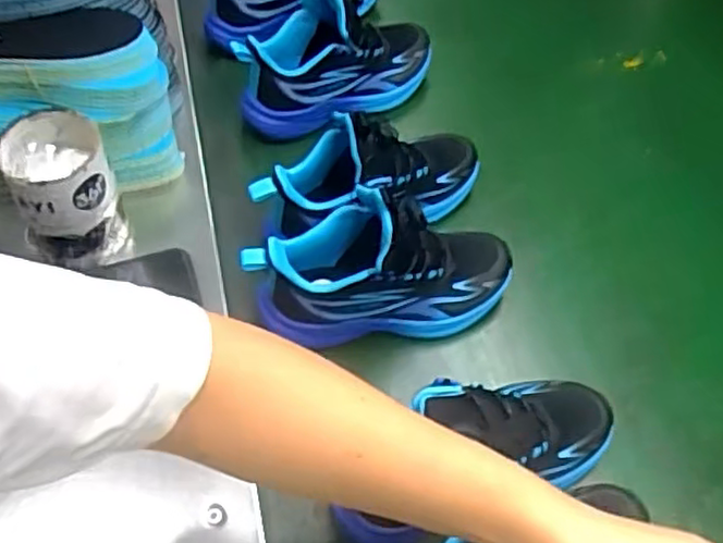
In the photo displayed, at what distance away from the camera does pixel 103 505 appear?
552mm

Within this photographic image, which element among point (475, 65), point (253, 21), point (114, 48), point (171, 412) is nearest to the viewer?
point (171, 412)

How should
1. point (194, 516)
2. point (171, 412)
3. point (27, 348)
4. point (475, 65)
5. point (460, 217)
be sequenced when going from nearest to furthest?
point (27, 348)
point (171, 412)
point (194, 516)
point (460, 217)
point (475, 65)

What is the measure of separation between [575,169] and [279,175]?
13.37 inches

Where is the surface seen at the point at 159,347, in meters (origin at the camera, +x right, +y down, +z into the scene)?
(-0.083, 0.031, 0.303)

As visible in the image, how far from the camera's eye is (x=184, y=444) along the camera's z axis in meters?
0.336

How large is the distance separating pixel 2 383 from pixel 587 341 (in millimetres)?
533

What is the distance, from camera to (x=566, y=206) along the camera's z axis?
2.460ft

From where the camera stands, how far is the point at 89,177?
59.6 cm

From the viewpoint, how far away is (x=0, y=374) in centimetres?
25.1

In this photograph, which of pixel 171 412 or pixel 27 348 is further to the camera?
pixel 171 412

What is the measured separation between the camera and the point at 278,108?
0.760 meters

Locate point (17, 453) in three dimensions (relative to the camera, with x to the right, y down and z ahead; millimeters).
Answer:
(-128, 68, 274)

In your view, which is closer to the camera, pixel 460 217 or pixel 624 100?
pixel 460 217

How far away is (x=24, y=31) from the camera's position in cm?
63.5

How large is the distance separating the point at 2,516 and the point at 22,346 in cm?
34.9

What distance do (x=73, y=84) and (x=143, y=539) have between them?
0.378m

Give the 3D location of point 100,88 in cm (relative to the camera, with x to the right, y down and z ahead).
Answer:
(-22.3, -15.7, 62.8)

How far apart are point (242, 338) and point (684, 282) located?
1.689 ft

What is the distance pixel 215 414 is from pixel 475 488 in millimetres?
120

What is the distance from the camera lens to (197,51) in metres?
0.864

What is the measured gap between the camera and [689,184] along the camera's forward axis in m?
0.765

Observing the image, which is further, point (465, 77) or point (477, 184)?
point (465, 77)
